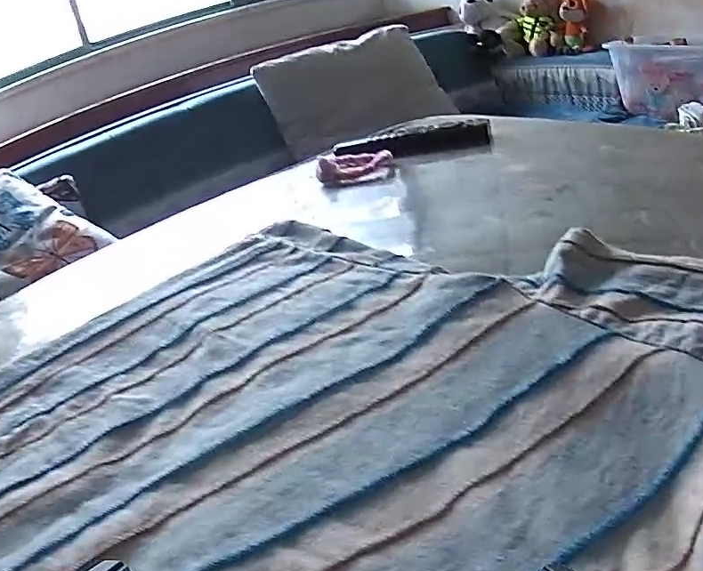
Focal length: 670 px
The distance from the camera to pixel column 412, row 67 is 217 cm.
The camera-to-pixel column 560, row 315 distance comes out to 27 cm.
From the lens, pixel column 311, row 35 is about 289 cm away.
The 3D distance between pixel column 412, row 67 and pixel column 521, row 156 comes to 172 cm.
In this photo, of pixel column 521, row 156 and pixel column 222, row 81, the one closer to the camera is pixel column 521, row 156.
